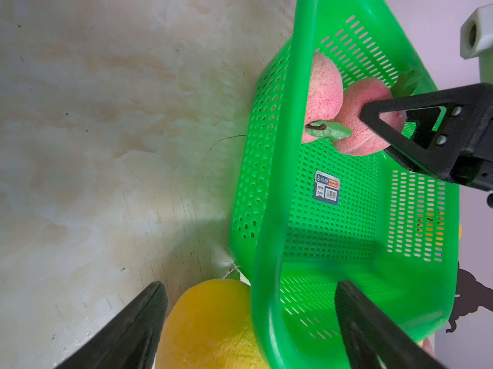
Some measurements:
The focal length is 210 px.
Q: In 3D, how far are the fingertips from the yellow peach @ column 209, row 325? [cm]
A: 4.4 cm.
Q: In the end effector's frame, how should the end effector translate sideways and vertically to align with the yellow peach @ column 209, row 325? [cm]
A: Left: 2.2 cm, then down: 3.7 cm.
